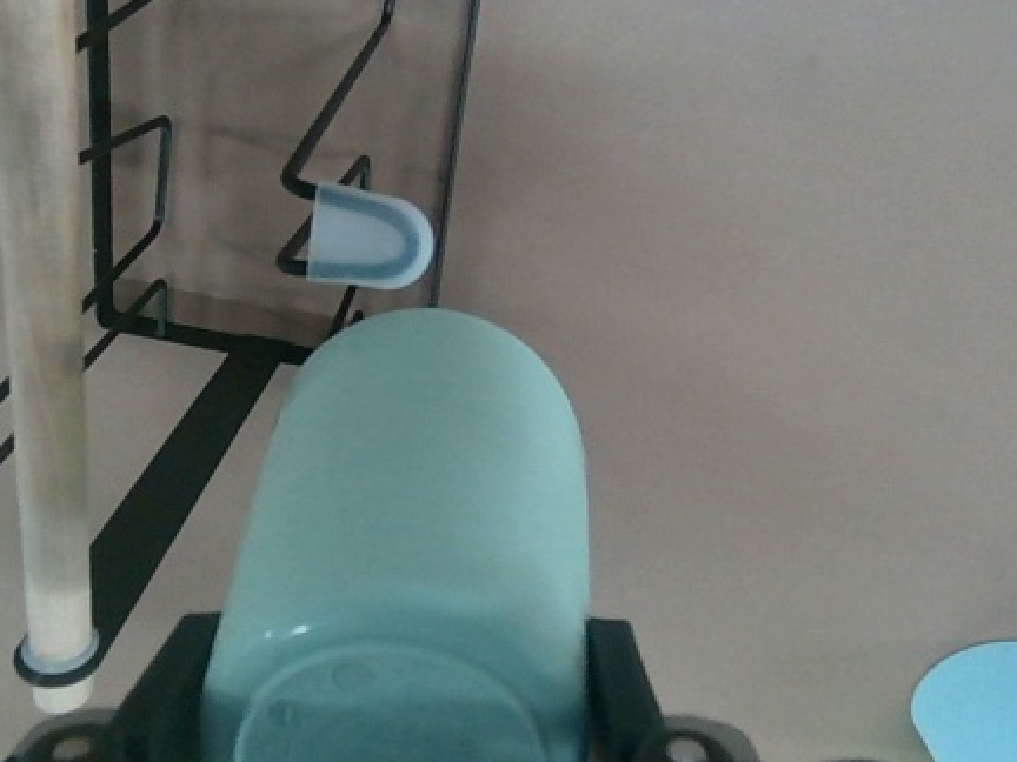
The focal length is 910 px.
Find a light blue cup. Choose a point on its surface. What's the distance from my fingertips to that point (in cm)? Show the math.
Where the fingertips would meet: pixel (412, 661), depth ~ 16.4 cm
Light blue cup: pixel (396, 680), depth ~ 12.0 cm
Ahead = object depth - fingertip depth = 12.0 - 16.4 = -4.4 cm
Right of the fingertips ~ 0.1 cm
Down from the fingertips ~ -1.3 cm
Total distance = sqrt(ahead**2 + right**2 + down**2) = sqrt((-4.4)**2 + 0.1**2 + (-1.3)**2) = 4.6 cm
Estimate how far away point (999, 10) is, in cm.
29.0
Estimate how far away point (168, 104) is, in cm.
32.7
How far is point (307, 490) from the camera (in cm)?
14.7
